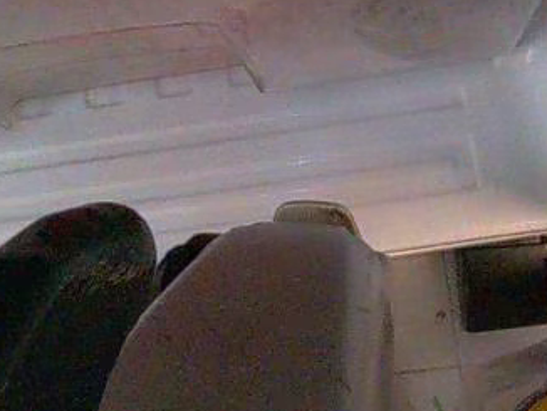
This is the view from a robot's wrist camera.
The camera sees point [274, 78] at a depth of 0.425 m.
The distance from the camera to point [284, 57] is 0.410 m.
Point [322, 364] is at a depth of 0.121 m.
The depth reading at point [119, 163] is 0.453 m.
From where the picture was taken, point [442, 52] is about 0.403 m away.
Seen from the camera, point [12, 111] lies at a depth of 0.466 m.
